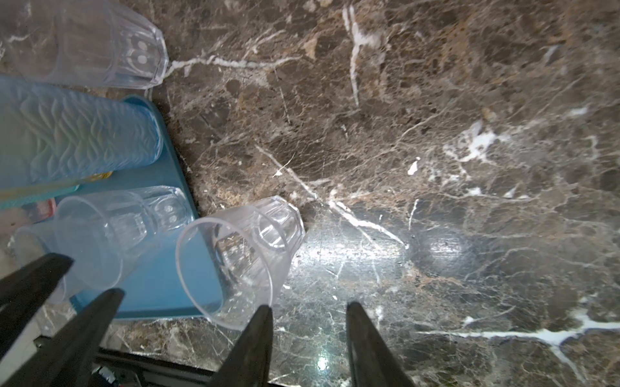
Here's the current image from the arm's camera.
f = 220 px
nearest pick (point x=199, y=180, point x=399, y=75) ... Point x=399, y=75.
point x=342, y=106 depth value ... 0.188m.
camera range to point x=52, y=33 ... 0.150m.
